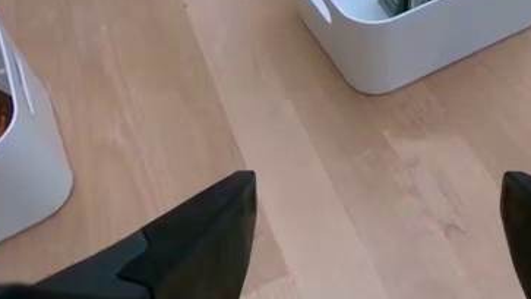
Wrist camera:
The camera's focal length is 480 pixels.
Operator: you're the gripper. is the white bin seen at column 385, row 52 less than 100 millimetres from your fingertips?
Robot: No
